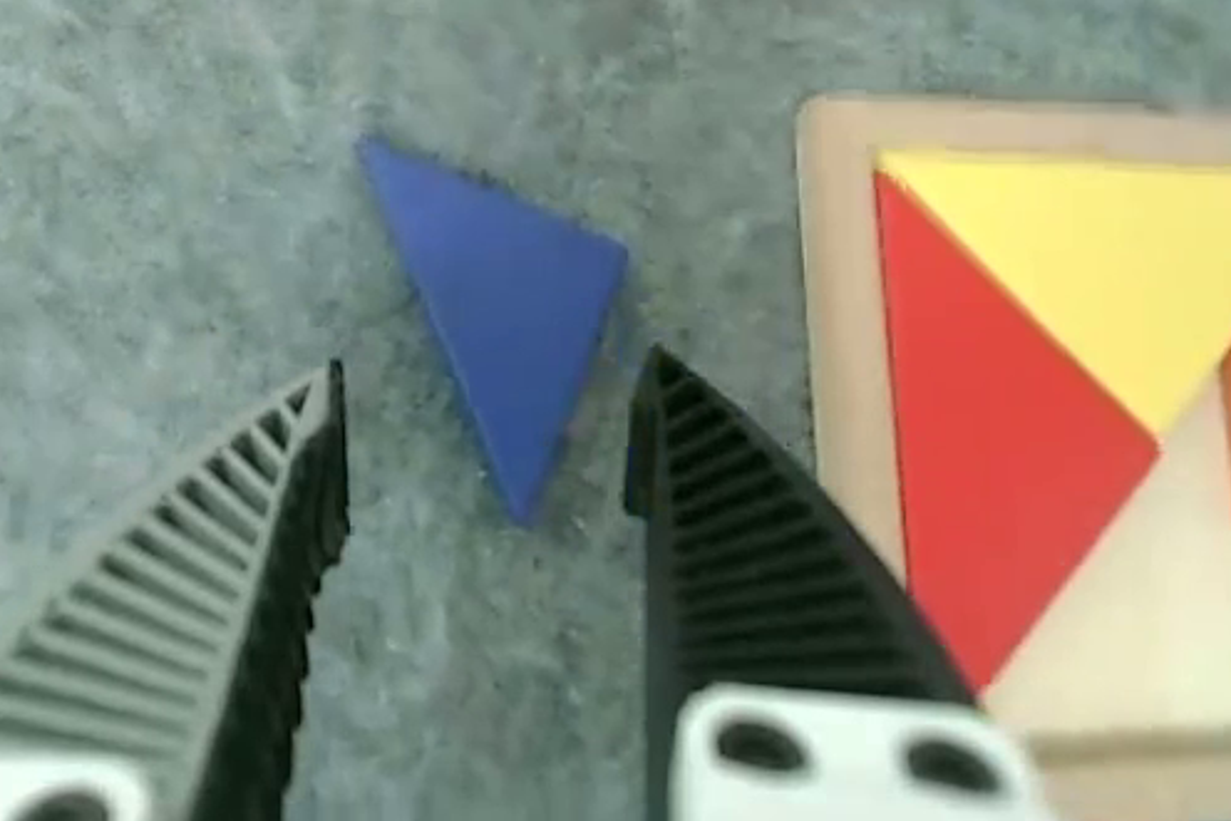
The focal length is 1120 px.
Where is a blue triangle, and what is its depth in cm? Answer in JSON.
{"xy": [505, 303], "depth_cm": 17.7}
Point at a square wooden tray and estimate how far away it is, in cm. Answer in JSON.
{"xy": [835, 346], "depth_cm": 19.0}
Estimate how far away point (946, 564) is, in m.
0.182
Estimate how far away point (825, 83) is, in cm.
20.7
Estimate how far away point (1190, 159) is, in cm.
20.7
